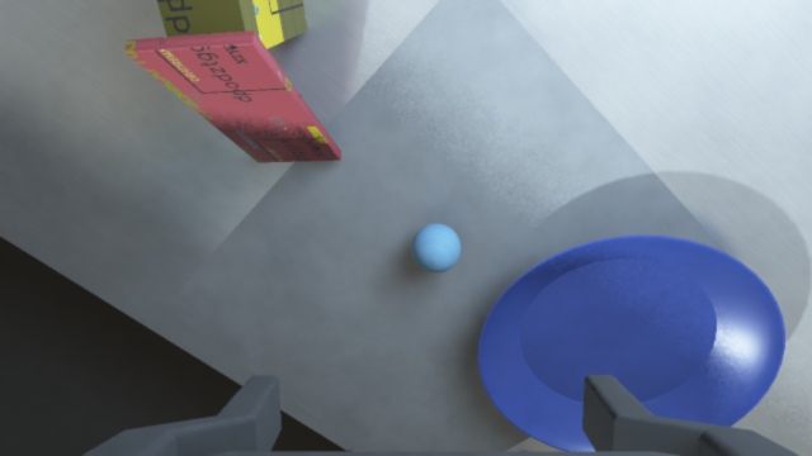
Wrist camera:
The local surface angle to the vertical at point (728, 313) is 58 deg.
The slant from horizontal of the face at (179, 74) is 49 deg.
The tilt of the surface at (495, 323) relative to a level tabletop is 42 deg.
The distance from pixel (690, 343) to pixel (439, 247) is 21.9 cm.
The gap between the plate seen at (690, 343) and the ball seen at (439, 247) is 4.0 cm.
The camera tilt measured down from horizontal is 61 deg.
